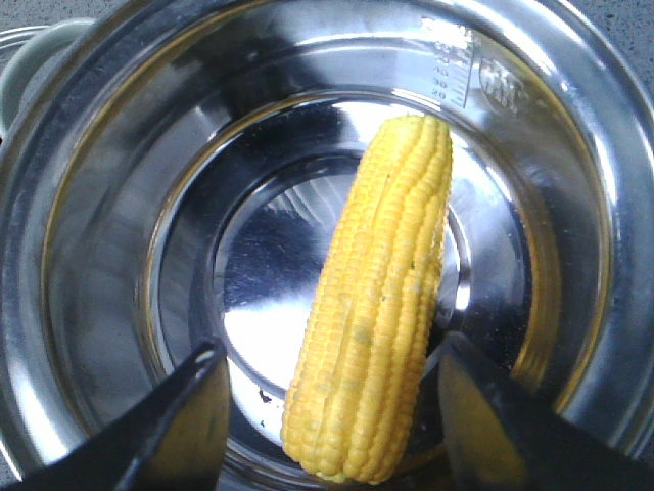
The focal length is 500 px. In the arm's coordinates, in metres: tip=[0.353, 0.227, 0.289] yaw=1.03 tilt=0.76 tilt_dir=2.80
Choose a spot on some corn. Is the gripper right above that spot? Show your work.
Corn: at (353, 393)
Spot straight below the gripper: (369, 392)
Error right in the image ≈ -0.006 m
Error up in the image ≈ 0.000 m
Image right, in the arm's axes = (cos(yaw), sin(yaw)) = (cos(1.03), sin(1.03)) = (0.515, 0.857)
Image up, in the arm's axes = (-sin(yaw), cos(yaw)) = (-0.857, 0.515)
Move = error right · image right + error up · image up = -0.006 · (0.515, 0.857) + 0.000 · (-0.857, 0.515) = (-0.003, -0.005) m
Target = tip + move = (0.353, 0.227) + (-0.003, -0.005) = (0.350, 0.222) m
Distance to move = √((-0.003)² + (-0.005)²) = 0.006 m
Lined up (within 0.02 m)? 0.006 < 0.02, so yes
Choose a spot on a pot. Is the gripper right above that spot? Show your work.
Pot: at (178, 169)
Spot straight below the gripper: (369, 392)
Error right in the image ≈ -0.092 m
Error up in the image ≈ 0.112 m
Image right, in the arm's axes = (cos(yaw), sin(yaw)) = (cos(1.03), sin(1.03)) = (0.515, 0.857)
Image up, in the arm's axes = (-sin(yaw), cos(yaw)) = (-0.857, 0.515)
Move = error right · image right + error up · image up = -0.092 · (0.515, 0.857) + 0.112 · (-0.857, 0.515) = (-0.143, -0.021) m
Target = tip + move = (0.353, 0.227) + (-0.143, -0.021) = (0.210, 0.206) m
Distance to move = √((-0.143)² + (-0.021)²) = 0.145 m
Lined up (within 0.02 m)? 0.145 ≥ 0.02, so no
